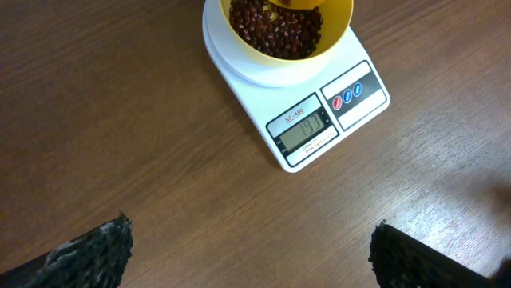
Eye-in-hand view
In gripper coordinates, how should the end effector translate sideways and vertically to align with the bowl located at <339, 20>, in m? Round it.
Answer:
It's 0.08 m to the right and 0.07 m up.
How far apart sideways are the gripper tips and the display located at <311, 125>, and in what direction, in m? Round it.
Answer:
0.06 m to the right, approximately.
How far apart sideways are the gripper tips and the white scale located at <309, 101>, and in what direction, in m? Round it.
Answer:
0.06 m to the right, approximately.
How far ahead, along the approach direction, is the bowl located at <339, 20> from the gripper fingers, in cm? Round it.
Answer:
20 cm.
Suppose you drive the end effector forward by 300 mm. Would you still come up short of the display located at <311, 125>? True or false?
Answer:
false
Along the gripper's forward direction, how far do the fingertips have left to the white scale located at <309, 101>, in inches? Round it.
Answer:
About 8 in, forward only.
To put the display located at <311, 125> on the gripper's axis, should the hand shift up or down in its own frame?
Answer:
Move down.
